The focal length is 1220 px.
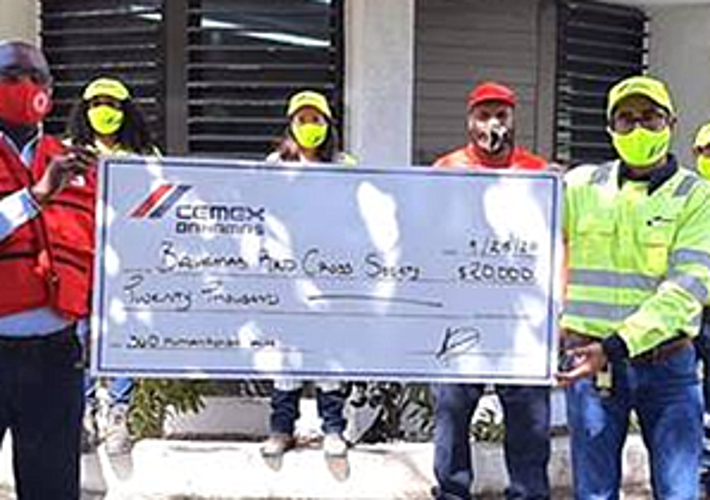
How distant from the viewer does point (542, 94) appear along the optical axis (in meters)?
8.82

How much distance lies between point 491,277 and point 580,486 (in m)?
0.99

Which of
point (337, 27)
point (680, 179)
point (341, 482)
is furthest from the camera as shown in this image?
point (337, 27)

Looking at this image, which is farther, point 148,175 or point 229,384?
point 229,384

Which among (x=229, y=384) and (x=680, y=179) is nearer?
(x=680, y=179)

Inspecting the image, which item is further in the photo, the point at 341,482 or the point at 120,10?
the point at 120,10

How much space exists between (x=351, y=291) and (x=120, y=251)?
930 millimetres

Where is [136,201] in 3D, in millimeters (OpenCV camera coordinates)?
(-838, -187, 4705)

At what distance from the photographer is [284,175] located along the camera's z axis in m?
4.92

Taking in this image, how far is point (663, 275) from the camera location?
4.16m

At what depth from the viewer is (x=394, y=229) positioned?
16.3ft

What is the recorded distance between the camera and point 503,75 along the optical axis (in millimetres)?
8747

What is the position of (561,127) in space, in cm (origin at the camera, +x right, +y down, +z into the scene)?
(153, -91, 902)

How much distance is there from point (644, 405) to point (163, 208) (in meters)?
1.96

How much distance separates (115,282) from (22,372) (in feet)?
2.59

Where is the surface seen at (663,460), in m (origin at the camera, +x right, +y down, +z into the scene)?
(1.06, 0.73, 4.18)

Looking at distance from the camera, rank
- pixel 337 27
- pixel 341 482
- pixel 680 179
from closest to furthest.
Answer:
pixel 680 179 → pixel 341 482 → pixel 337 27

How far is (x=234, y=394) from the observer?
704cm

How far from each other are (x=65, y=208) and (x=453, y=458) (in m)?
2.64

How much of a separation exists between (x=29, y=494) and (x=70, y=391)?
0.38 metres

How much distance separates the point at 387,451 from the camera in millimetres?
6456

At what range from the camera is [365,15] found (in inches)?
303

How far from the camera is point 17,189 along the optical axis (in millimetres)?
3917
